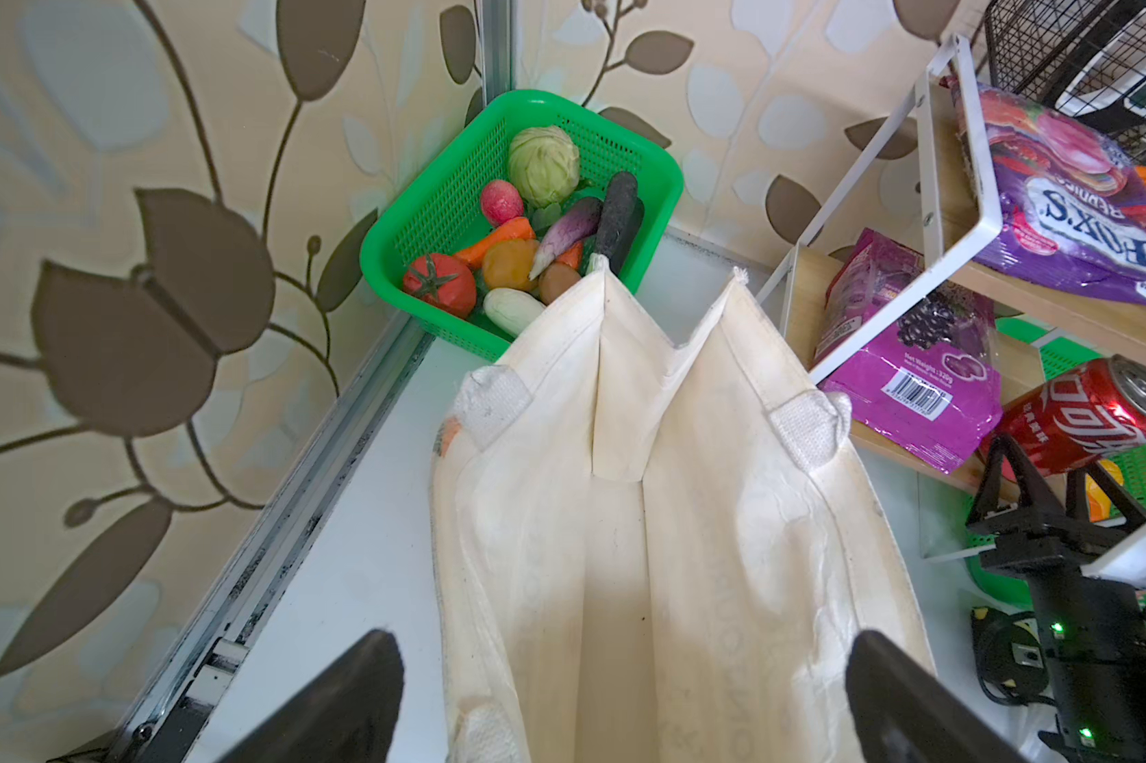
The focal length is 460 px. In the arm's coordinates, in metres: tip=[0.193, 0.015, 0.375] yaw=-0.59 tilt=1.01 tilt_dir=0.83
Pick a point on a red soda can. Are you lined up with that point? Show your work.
Red soda can: pixel (1104, 406)
Where the gripper would land, going straight down: (528, 677)
Error right in the image ≈ 0.377 m
Error up in the image ≈ 0.151 m
Image right, in the arm's axes = (cos(yaw), sin(yaw)) = (cos(-0.59), sin(-0.59)) = (0.831, -0.556)
Image up, in the arm's axes = (-sin(yaw), cos(yaw)) = (0.556, 0.831)
Move = error right * image right + error up * image up = 0.377 * (0.831, -0.556) + 0.151 * (0.556, 0.831) = (0.397, -0.084) m
Goal = tip + move = (0.193, 0.015) + (0.397, -0.084) = (0.590, -0.069) m
Length of the move = sqrt(0.397^2 + (-0.084)^2) = 0.406 m
Lined up (within 0.02 m)? 0.406 >= 0.02, so no
